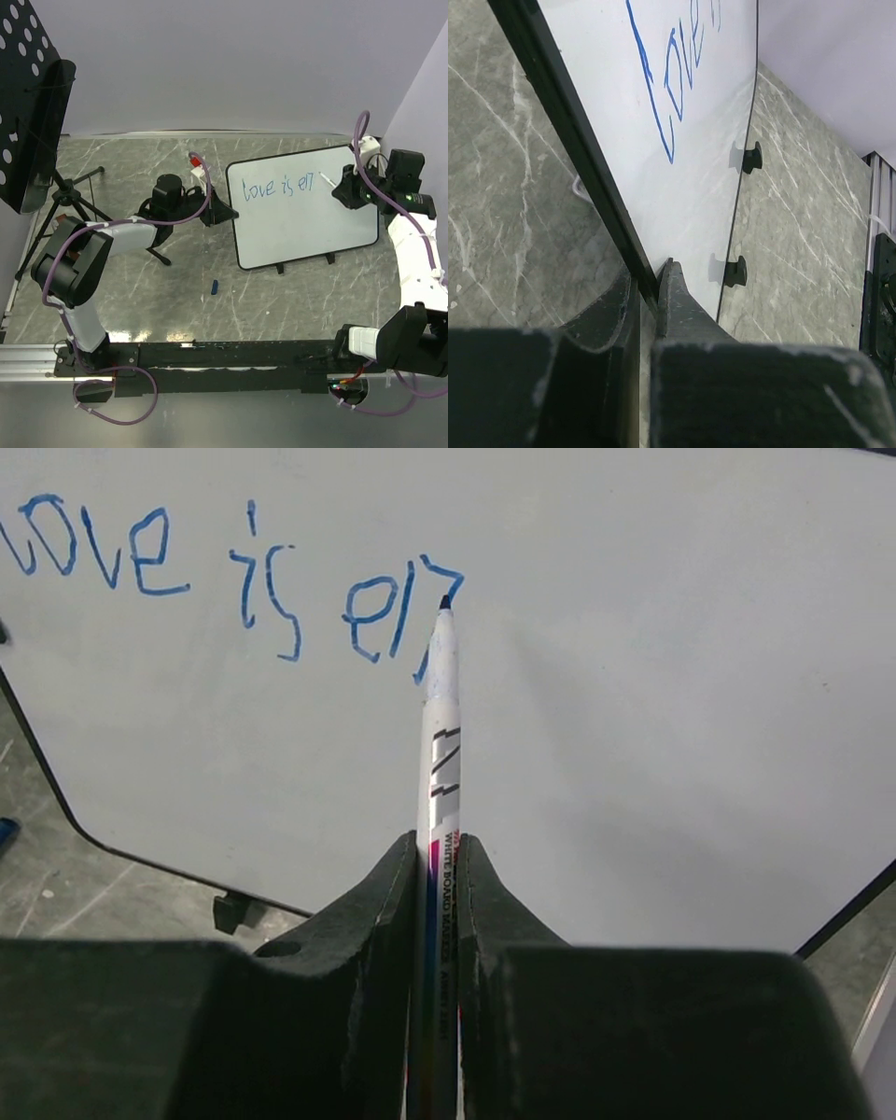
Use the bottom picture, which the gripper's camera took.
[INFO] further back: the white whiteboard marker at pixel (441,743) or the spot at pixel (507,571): the spot at pixel (507,571)
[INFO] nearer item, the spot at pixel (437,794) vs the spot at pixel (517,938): the spot at pixel (517,938)
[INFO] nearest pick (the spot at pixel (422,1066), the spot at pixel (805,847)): the spot at pixel (422,1066)
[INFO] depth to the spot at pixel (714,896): 256 mm
